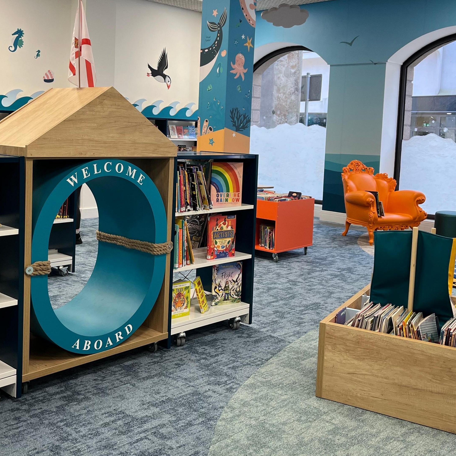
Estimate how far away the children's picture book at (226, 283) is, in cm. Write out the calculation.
Edge pixels: (226, 262), (226, 303)
Actual size ~ 30.1 cm
Apparent size = 303 - 262 = 41 px
Focal length ~ 600 px
Distance from the camera = focal length * actual size / apparent size = 600 * 30.1 / 41 = 440.5 cm
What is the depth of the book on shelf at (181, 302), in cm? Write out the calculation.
Edge pixels: (182, 281), (180, 317)
Actual size ~ 23.9 cm
Apparent size = sqrt((182 - 180)**2 + (317 - 281)**2) = 36 px
Distance from the camera = focal length * actual size / apparent size = 600 * 23.9 / 36 = 398.3 cm
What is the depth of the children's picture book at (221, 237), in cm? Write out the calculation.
Edge pixels: (221, 215), (220, 258)
Actual size ~ 30.6 cm
Apparent size = sqrt((221 - 220)**2 + (258 - 215)**2) = 43 px
Distance from the camera = focal length * actual size / apparent size = 600 * 30.6 / 43 = 427.0 cm
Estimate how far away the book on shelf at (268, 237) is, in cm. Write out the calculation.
Edge pixels: (267, 224), (267, 248)
Actual size ~ 28.0 cm
Apparent size = 248 - 224 = 24 px
Distance from the camera = focal length * actual size / apparent size = 600 * 28.0 / 24 = 700.0 cm
